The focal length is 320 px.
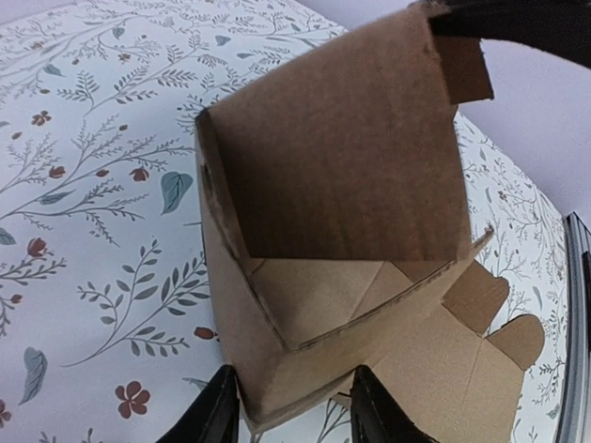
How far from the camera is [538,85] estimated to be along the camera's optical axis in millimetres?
381

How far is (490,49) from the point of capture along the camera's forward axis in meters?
0.40

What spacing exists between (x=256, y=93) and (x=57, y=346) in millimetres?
141

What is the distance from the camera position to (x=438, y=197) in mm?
46

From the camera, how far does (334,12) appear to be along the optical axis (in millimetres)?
540

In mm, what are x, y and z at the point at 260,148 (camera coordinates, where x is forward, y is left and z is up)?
(68, 7, 16)

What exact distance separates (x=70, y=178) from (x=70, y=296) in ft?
0.25

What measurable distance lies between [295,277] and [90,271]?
0.371 ft

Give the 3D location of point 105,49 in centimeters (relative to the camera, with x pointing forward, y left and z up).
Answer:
(24.2, 18.4, 16.7)

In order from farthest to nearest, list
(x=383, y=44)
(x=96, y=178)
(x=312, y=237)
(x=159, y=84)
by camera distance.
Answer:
1. (x=159, y=84)
2. (x=96, y=178)
3. (x=312, y=237)
4. (x=383, y=44)

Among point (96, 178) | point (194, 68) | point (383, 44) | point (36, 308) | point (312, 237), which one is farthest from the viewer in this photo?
point (194, 68)

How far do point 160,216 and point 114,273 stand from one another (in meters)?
0.04

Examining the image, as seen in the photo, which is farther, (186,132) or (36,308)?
(186,132)

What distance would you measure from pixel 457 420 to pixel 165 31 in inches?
17.22

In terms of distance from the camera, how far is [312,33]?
16.42 inches

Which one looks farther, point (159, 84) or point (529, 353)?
point (159, 84)

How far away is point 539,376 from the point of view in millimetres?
200

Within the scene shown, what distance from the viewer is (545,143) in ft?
1.38

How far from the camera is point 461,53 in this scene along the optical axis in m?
0.11

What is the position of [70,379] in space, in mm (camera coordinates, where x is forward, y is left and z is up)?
(107, 100, -71)

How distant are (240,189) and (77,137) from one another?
17.6 cm

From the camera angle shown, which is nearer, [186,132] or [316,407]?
[316,407]

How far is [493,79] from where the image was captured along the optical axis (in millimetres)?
421
